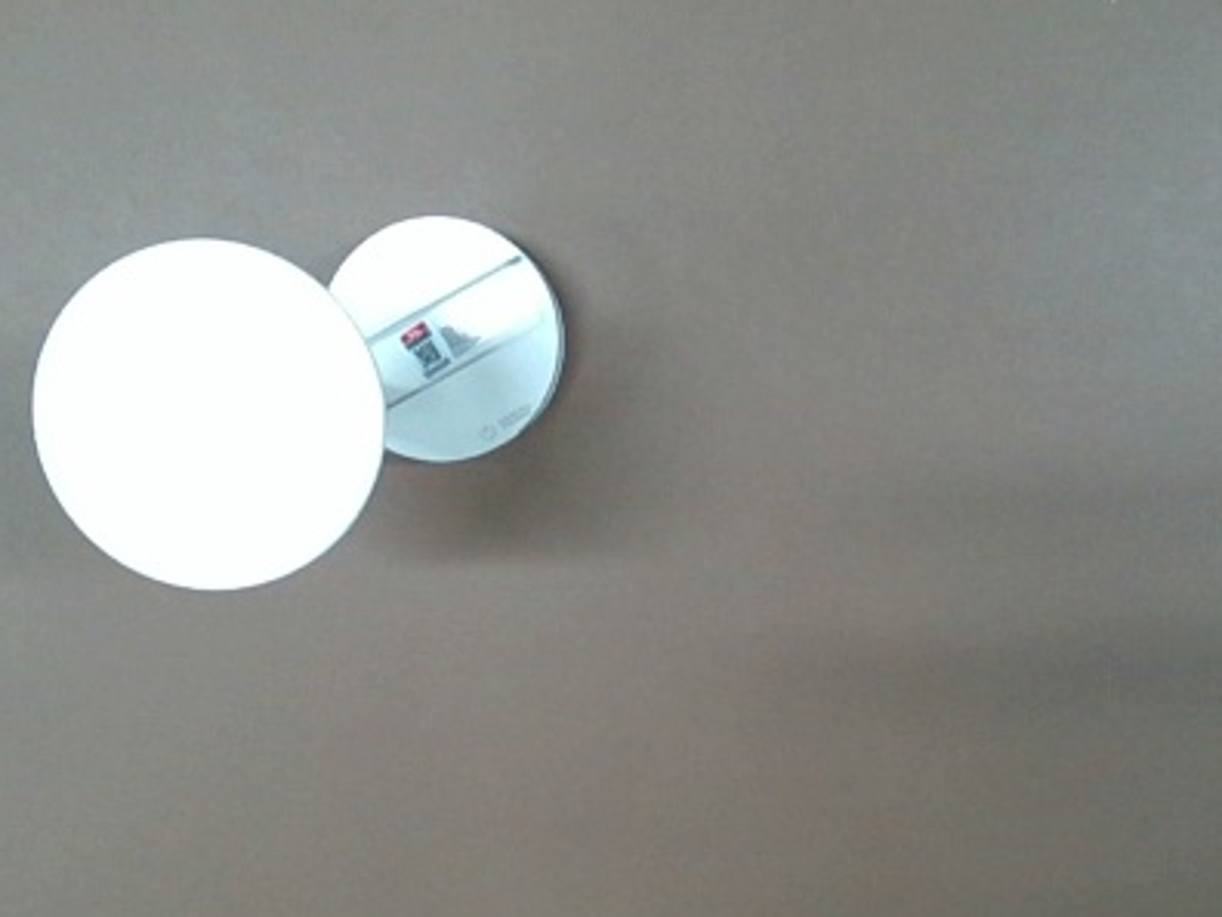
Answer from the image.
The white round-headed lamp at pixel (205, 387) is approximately 115 mm in width.
